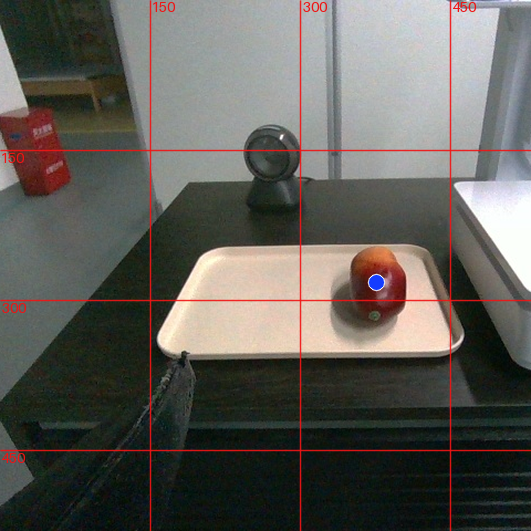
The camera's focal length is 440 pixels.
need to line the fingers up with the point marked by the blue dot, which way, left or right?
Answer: Right.
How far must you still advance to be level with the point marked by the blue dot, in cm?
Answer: ~29.9 centimeters.
